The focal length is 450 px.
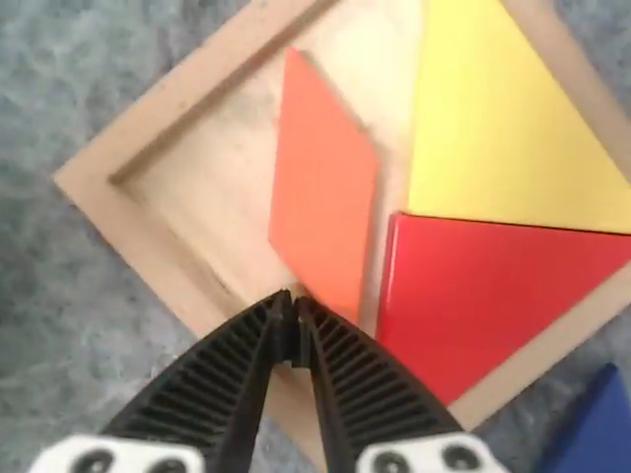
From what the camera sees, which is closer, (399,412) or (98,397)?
(399,412)

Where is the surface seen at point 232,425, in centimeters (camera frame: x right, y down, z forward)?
(-1.4, 3.6, 8.2)

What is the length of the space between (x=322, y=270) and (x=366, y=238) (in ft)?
0.048

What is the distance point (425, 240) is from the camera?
4.65 inches

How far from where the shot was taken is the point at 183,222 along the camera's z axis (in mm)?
120

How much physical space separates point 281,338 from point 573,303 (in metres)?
0.078

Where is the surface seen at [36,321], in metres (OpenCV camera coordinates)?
(-0.074, 0.024, 0.121)

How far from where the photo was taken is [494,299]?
12.0 centimetres

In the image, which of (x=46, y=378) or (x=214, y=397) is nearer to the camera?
(x=214, y=397)

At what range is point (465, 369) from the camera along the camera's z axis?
0.121 metres

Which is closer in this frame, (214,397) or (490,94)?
(214,397)

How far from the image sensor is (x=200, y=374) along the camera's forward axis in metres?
0.093

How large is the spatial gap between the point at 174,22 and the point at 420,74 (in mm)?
65

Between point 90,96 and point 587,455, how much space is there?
6.66 inches

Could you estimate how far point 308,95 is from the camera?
11.6 cm

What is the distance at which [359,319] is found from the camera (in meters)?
0.127

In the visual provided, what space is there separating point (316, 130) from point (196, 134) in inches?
1.28

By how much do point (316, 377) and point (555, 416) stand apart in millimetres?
81

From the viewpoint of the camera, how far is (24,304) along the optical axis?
12.1cm

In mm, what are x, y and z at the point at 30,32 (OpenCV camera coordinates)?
(-73, -52, 117)

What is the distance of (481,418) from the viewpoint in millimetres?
122
